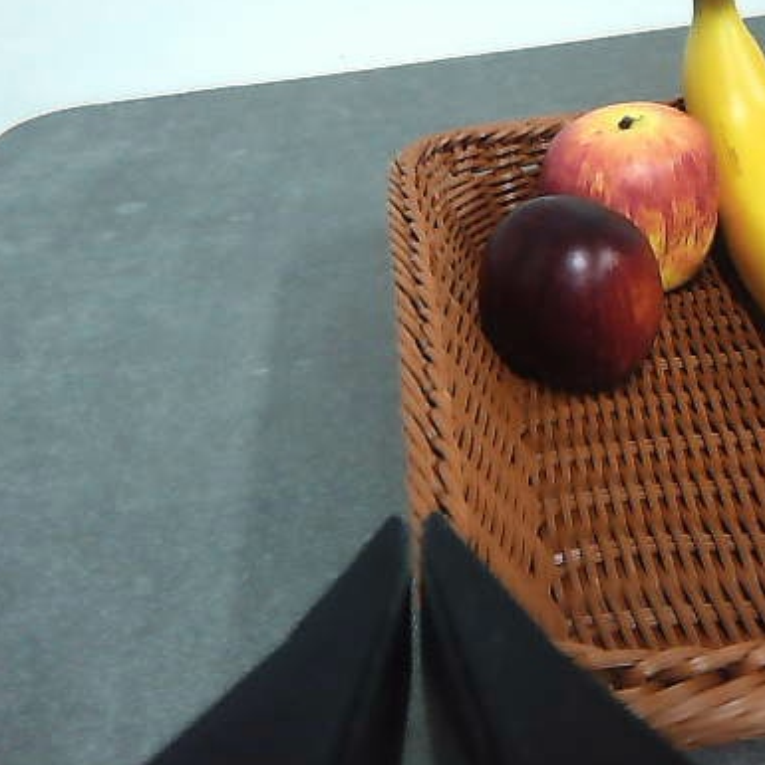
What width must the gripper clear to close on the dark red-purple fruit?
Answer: 62 millimeters
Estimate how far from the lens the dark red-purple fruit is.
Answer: 294 millimeters
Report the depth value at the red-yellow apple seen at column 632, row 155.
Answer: 331 millimeters
